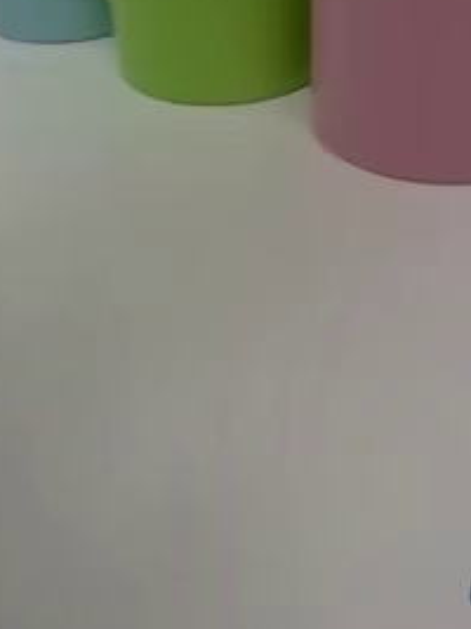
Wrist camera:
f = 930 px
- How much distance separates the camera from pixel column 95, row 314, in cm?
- 43.1 centimetres
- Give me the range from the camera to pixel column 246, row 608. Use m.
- 0.309 metres
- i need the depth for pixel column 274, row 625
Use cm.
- 30.4 centimetres
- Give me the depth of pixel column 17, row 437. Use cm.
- 37.1 centimetres
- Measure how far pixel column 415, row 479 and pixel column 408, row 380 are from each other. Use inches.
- 2.1 inches
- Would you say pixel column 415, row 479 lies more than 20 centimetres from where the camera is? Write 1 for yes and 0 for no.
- 1
